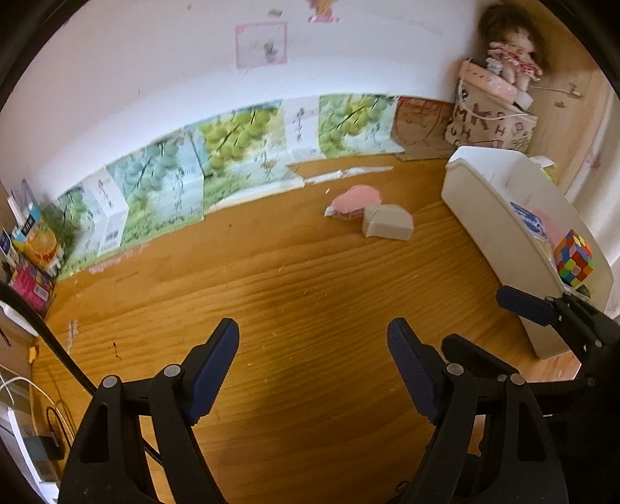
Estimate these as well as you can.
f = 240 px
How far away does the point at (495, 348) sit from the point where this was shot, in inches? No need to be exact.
8
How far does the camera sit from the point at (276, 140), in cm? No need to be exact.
36
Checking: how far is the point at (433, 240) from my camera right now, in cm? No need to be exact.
28
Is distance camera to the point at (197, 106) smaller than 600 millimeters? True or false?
true
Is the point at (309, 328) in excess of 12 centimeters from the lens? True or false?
true
